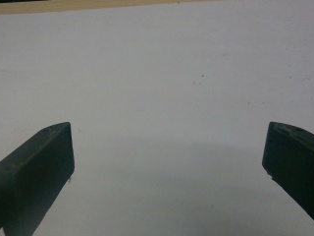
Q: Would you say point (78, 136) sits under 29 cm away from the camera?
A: yes
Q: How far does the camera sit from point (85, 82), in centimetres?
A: 23.2 cm
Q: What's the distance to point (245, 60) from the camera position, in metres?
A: 0.216 m
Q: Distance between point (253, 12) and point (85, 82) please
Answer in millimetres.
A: 219 mm
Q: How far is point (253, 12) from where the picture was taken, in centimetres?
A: 26.5 cm
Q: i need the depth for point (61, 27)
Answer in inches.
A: 12.5 in
